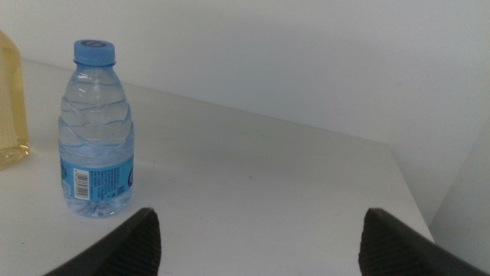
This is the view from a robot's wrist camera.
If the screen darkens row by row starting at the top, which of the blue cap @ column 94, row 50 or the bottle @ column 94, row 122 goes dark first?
the blue cap
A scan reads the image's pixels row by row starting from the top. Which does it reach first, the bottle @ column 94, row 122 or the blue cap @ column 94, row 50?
the blue cap
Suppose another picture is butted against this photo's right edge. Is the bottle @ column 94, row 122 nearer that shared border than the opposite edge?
no
